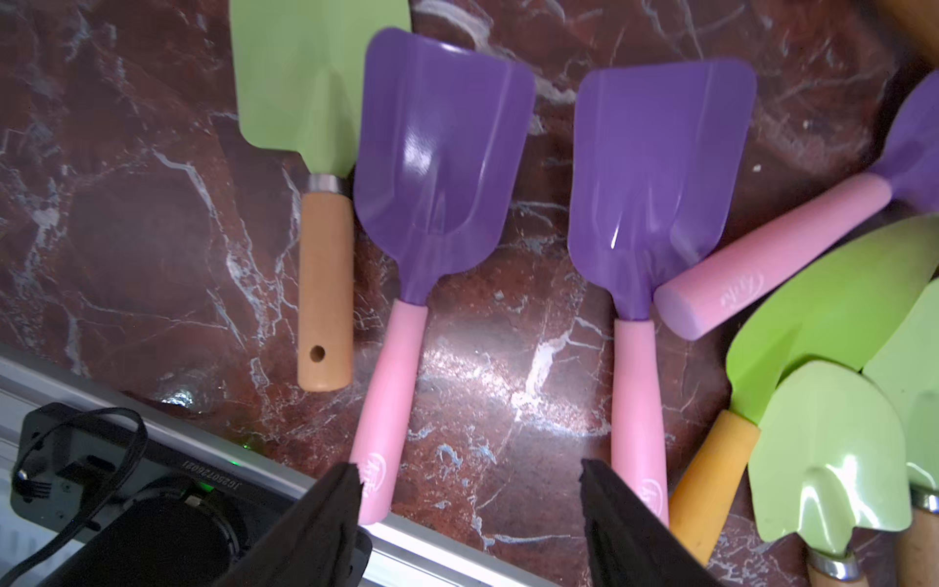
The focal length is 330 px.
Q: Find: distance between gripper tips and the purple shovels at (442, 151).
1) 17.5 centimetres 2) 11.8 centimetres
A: 2
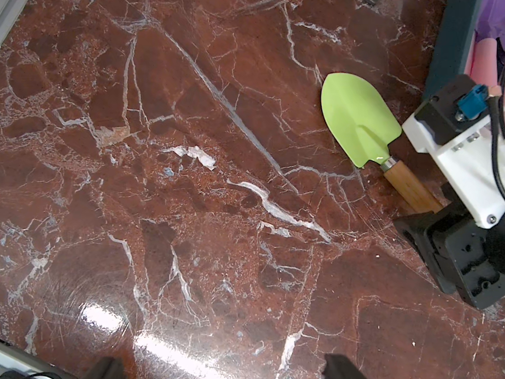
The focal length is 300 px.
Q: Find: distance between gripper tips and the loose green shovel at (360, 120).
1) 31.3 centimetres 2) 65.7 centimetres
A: 1
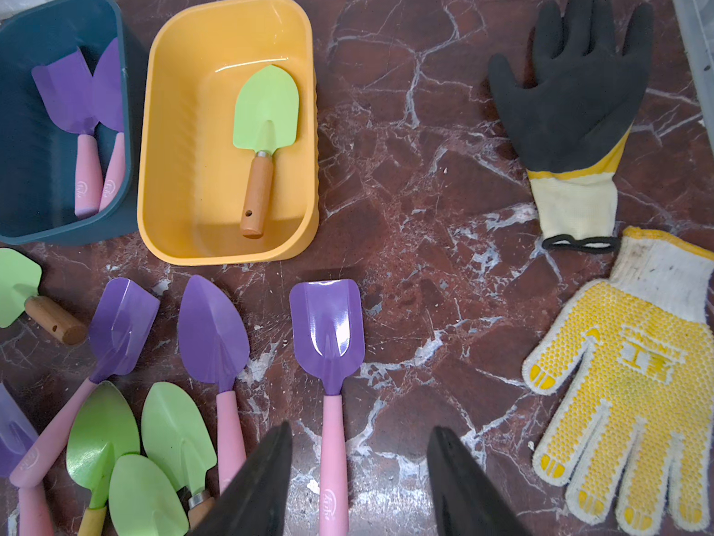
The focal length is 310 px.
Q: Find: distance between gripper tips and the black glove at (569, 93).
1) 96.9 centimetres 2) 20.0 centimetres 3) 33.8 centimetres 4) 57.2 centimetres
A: 3
